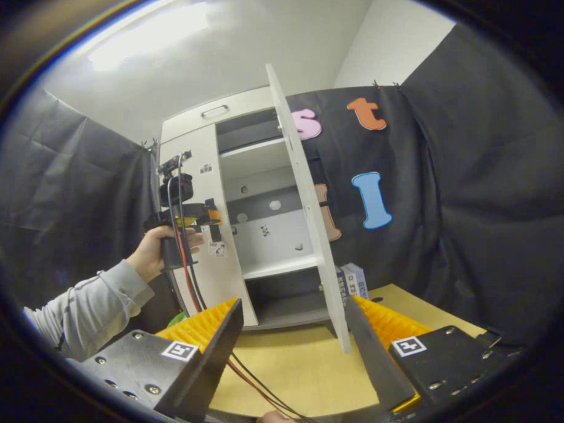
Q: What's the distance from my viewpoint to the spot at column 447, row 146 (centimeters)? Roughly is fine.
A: I'd estimate 54 centimeters.
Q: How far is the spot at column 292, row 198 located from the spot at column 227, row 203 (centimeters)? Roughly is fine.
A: I get 25 centimeters.
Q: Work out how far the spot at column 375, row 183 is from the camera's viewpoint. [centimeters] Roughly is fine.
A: Roughly 70 centimeters.
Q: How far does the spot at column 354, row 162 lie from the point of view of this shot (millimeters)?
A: Roughly 717 millimeters from the viewpoint.
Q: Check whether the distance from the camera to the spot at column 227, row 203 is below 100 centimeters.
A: yes
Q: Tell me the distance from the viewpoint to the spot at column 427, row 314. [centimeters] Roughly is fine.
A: It's 39 centimeters away.
